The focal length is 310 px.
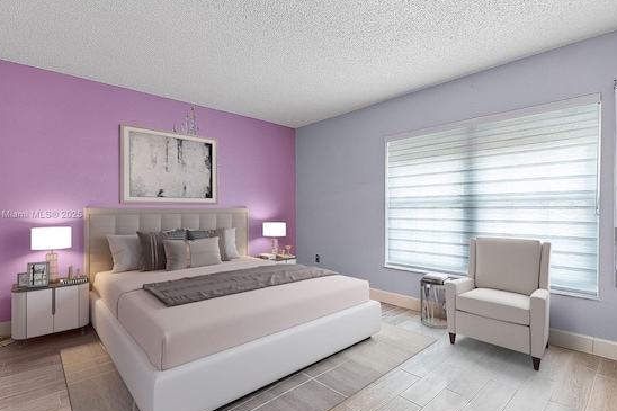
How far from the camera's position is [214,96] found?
4.10 meters

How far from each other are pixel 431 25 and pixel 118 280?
3.52m

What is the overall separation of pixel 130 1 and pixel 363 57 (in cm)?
202

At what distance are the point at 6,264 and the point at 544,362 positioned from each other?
4989 millimetres

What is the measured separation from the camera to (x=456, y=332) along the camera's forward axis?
2941 millimetres

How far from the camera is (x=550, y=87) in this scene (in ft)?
10.0

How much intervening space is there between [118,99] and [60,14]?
1420 millimetres

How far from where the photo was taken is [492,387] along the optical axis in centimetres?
223

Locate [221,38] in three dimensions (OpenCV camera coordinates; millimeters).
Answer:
(-764, -1446, 2763)

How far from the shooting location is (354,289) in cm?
292

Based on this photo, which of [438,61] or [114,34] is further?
[438,61]

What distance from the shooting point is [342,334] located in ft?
8.90

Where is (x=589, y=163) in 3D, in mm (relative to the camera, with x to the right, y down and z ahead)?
(2479, -363, 2883)

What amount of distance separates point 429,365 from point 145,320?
86.1 inches

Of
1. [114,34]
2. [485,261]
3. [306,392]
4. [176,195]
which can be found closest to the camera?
[306,392]

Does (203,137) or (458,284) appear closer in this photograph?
(458,284)

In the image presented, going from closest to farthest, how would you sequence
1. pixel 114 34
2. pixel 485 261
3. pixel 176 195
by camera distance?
pixel 114 34 → pixel 485 261 → pixel 176 195

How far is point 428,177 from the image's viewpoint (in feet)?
13.1

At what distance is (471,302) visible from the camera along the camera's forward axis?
2.84 meters

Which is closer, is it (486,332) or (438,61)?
(486,332)

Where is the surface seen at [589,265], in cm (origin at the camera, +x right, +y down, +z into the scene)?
(249, 53, 286)

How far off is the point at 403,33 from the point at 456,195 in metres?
1.91

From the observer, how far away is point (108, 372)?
234 centimetres
